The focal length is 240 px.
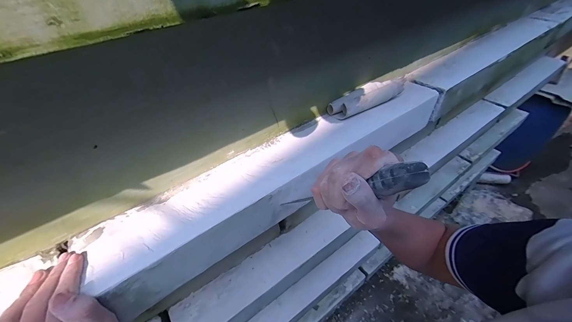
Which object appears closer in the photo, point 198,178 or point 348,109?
point 198,178

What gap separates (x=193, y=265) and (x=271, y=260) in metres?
0.27

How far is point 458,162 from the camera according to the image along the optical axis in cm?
107.4

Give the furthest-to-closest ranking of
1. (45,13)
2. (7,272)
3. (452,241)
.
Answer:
(452,241), (7,272), (45,13)

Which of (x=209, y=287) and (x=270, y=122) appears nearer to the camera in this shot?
(x=270, y=122)

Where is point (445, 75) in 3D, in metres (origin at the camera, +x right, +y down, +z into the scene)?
(0.331, -0.177, 0.505)

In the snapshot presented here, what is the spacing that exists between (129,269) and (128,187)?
0.09 metres

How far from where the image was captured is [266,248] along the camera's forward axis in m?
0.55

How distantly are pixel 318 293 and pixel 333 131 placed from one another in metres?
0.61

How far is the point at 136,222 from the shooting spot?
287 millimetres

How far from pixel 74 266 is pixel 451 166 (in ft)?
4.05

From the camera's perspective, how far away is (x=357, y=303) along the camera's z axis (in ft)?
4.52

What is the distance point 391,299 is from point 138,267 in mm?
1532

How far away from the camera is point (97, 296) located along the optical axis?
23.1 centimetres

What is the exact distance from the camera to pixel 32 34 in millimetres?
113

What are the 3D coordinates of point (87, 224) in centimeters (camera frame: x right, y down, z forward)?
(-23.1, 7.3, 28.1)

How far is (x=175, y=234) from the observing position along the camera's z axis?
0.896 feet

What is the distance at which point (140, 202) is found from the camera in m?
0.30

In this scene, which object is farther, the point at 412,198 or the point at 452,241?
the point at 412,198

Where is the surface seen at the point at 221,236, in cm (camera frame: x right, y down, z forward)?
(-7.7, 9.1, 29.2)

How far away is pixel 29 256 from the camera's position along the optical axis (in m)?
0.26

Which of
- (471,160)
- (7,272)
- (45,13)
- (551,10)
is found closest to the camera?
(45,13)

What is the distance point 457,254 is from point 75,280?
1.482 ft
